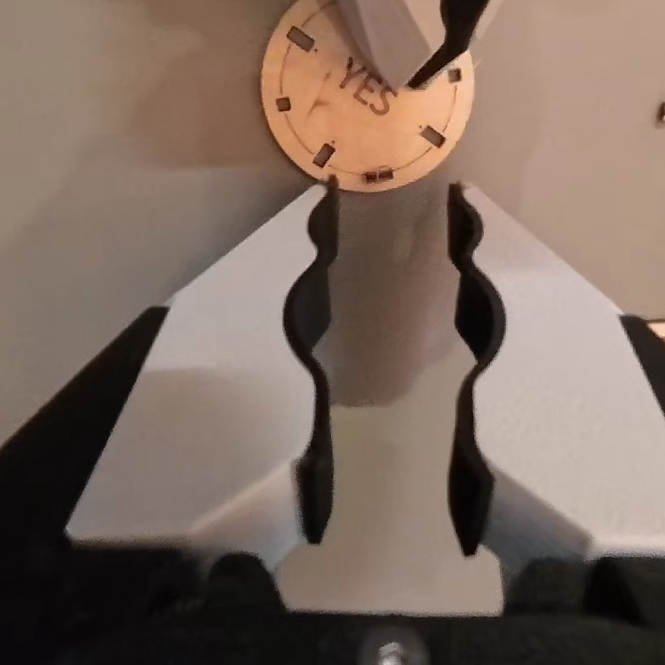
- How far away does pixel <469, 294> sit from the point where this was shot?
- ~10.5 centimetres
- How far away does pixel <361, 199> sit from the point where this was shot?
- ~16.2 centimetres
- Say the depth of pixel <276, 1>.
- ~13.7 centimetres
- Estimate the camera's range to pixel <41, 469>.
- ~7.7 centimetres
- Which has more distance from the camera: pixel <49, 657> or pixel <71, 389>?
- pixel <71, 389>
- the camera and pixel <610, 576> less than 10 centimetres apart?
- yes
